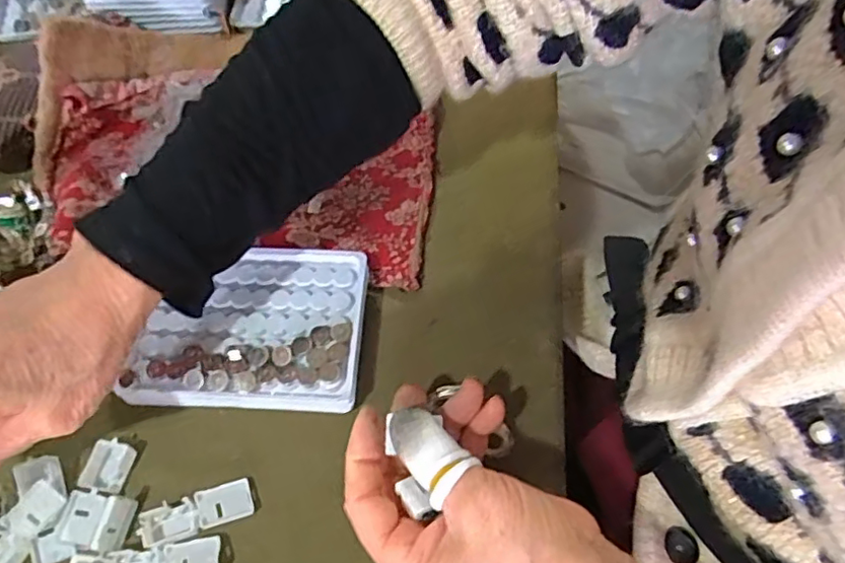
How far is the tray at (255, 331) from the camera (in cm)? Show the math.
Endpoints: (133, 347), (360, 355)
Physical size ~ 13.2 cm
Apparent size = sqrt((360 - 133)**2 + (355 - 347)**2) = 227 px
Focal length ~ 600 px
Depth = focal length * physical size / apparent size = 600 * 13.2 / 227 = 34.9 cm
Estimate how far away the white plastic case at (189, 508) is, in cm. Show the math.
Endpoints: (137, 534), (253, 492)
Physical size ~ 6.4 cm
Apparent size = sqrt((253 - 137)**2 + (534 - 492)**2) = 123 px
Depth = focal length * physical size / apparent size = 600 * 6.4 / 123 = 31.2 cm
